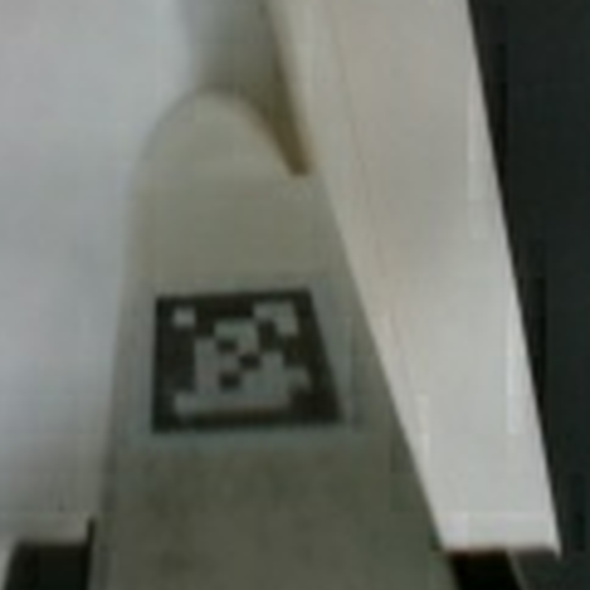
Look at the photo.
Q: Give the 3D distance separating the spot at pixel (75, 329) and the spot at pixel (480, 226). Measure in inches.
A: roughly 3.0 in
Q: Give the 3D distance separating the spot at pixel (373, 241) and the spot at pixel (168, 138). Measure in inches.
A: roughly 1.6 in
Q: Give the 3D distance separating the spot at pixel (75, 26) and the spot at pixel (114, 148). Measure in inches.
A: roughly 0.6 in
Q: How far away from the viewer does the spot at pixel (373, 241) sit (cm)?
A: roughly 12.9 cm
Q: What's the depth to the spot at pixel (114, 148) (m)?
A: roughly 0.143 m
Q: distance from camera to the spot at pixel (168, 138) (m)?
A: roughly 0.141 m
